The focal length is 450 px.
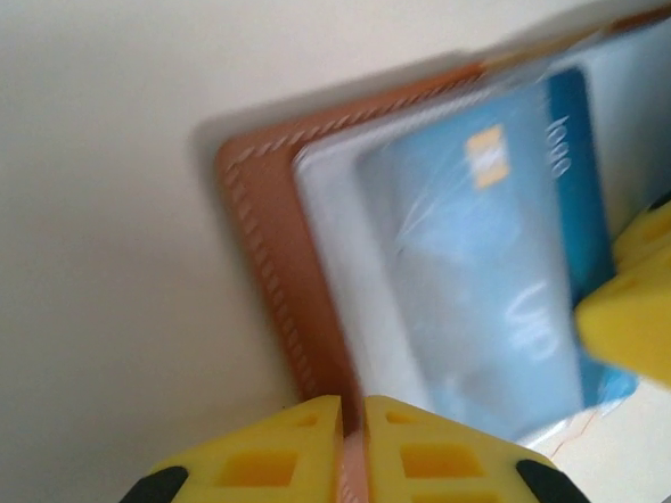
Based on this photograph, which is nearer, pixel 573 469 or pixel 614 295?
pixel 614 295

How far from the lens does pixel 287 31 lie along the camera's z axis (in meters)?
0.078

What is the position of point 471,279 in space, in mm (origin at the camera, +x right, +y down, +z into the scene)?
(29, 6, 97)

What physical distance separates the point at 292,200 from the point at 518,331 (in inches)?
2.52

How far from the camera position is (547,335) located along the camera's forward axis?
11.0 centimetres

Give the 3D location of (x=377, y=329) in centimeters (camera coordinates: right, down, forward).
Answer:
(0.9, 1.6, 9.2)

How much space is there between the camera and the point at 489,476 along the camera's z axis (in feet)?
0.198

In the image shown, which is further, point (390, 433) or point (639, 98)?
point (639, 98)

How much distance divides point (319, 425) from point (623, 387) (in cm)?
10.0

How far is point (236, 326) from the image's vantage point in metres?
0.087

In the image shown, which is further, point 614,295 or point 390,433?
point 614,295

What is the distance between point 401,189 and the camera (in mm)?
86

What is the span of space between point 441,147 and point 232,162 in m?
0.040

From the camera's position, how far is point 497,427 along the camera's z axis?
0.112m

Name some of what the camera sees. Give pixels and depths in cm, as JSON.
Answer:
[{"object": "card", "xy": [491, 274], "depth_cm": 9.8}]

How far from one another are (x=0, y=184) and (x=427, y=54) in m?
0.078

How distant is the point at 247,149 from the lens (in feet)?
0.255

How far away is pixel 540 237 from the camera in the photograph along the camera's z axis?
0.101 m
